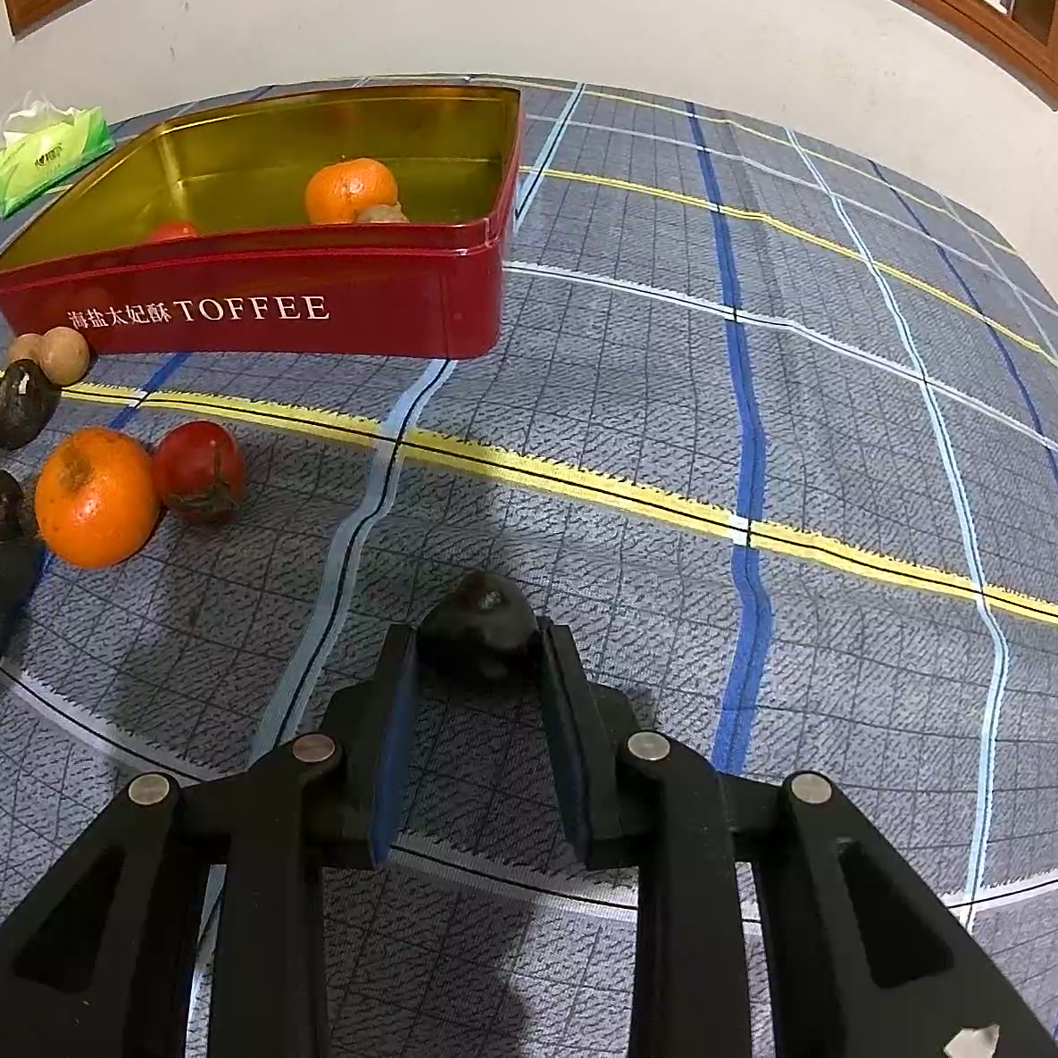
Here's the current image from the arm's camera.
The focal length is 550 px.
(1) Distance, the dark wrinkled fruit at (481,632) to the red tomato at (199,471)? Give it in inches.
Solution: My estimate is 3.3 inches.
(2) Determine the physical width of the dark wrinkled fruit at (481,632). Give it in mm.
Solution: It's about 25 millimeters across.
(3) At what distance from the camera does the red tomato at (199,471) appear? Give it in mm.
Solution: Approximately 132 millimeters.
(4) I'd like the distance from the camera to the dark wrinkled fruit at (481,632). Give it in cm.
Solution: Its depth is about 11.2 centimeters.
